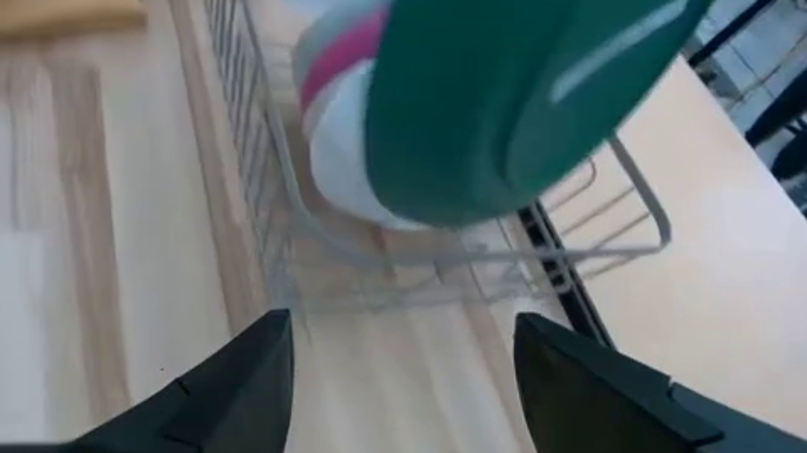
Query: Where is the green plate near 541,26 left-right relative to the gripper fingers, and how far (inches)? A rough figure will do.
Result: Close to 2 in to the right.
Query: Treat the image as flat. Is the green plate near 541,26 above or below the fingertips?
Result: In the image, the green plate near 541,26 is above the fingertips.
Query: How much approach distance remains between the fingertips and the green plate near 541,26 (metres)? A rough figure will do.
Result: Still 0.11 m.
